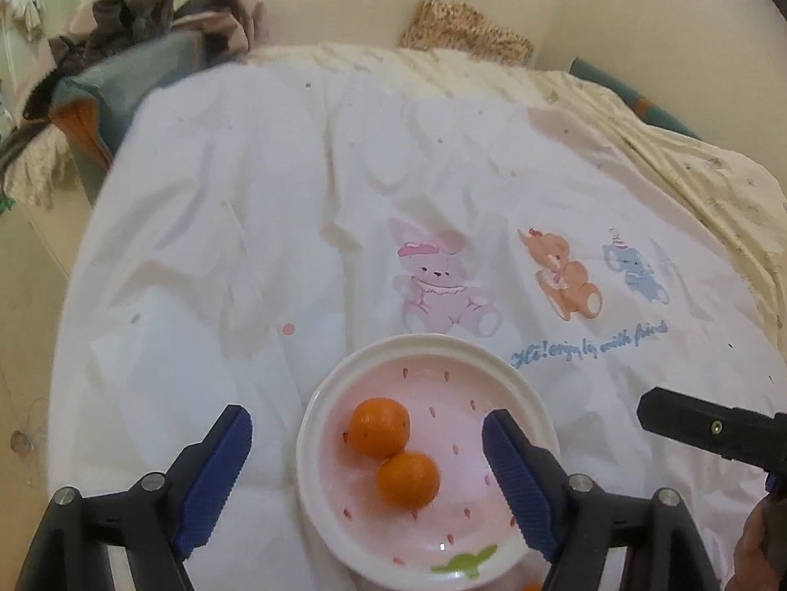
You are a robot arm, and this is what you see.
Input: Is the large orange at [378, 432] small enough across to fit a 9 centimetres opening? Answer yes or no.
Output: Yes
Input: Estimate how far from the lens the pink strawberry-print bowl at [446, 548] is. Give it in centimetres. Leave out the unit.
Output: 20.0
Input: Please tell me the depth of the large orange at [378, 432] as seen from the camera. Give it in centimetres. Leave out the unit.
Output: 21.7
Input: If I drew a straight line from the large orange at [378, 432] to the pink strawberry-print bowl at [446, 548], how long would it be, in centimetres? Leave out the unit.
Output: 10.2
